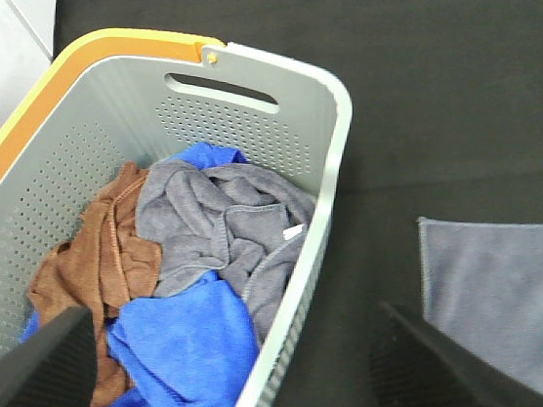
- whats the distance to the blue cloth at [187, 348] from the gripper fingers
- About 12.5 inches.
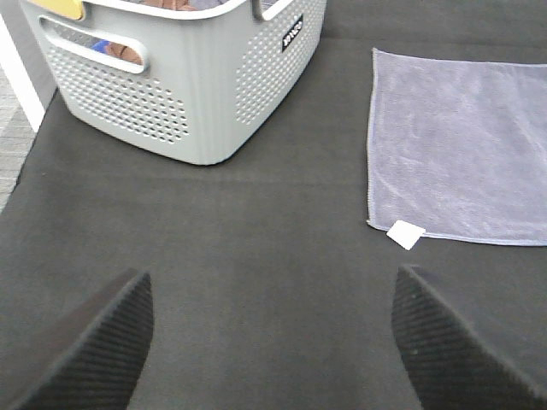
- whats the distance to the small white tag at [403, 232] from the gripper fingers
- About 13.7 inches.
